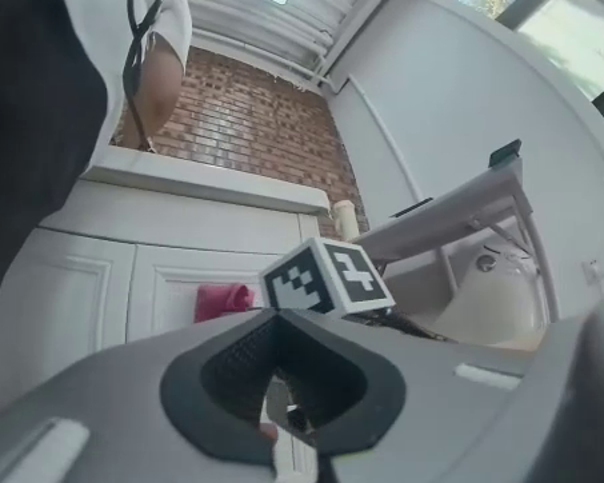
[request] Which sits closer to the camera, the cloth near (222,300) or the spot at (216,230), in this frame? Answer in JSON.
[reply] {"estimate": "cloth near (222,300)"}
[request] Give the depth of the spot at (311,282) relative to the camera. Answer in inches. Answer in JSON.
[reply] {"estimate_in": 5.6}
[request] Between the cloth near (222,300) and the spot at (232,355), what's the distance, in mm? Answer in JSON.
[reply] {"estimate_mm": 186}
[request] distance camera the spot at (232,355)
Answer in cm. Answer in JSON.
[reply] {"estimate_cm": 7.4}
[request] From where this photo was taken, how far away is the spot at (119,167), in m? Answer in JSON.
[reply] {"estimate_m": 0.217}
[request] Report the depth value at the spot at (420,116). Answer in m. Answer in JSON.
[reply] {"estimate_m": 1.078}
